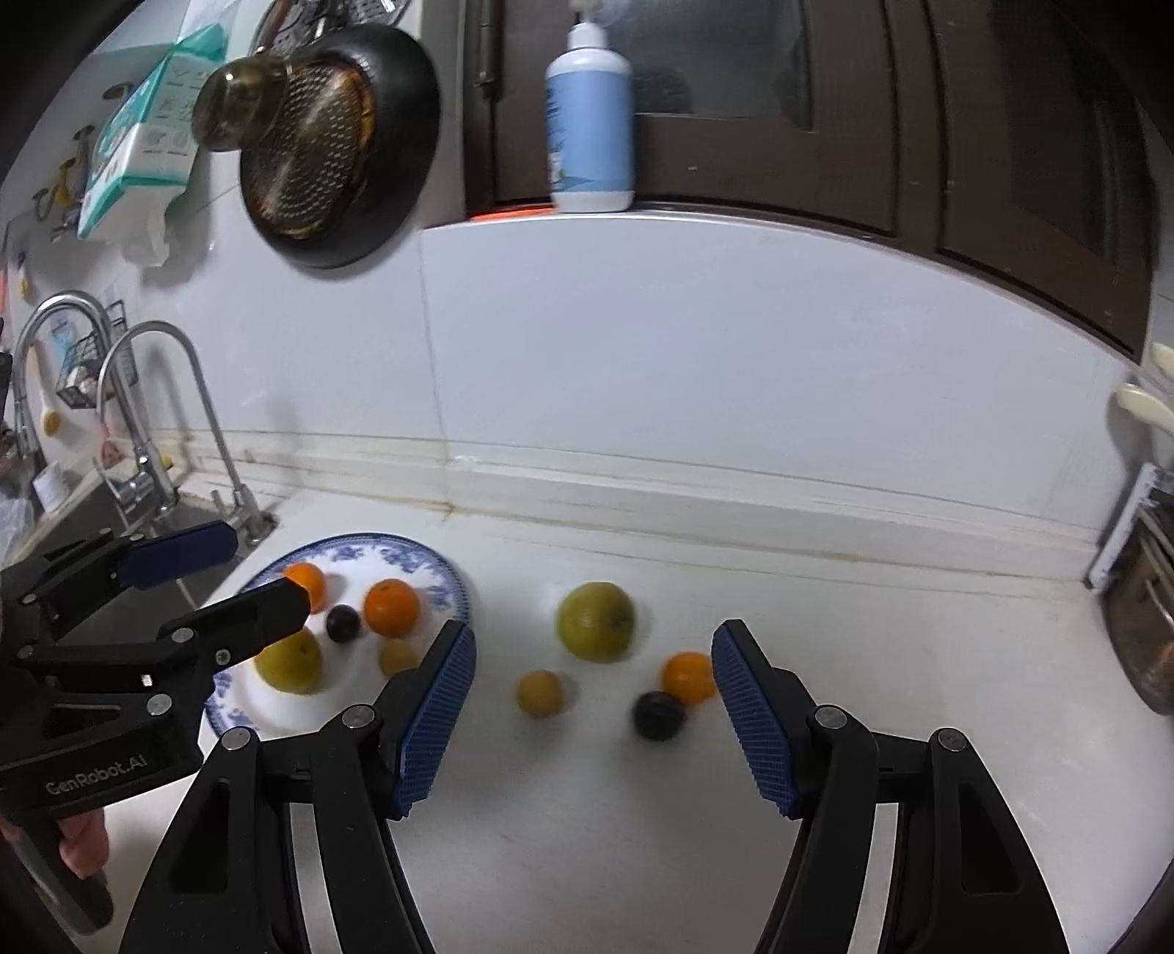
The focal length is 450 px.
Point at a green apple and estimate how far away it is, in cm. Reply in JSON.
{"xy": [594, 621], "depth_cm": 25.0}
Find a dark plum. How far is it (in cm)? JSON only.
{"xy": [658, 714], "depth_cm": 21.7}
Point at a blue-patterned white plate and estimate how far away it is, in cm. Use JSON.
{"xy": [439, 573], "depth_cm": 32.0}
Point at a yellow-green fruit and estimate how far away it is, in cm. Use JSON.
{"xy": [288, 660], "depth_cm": 21.6}
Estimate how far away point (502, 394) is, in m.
0.348
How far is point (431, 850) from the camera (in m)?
0.167
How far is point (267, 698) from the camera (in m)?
0.225
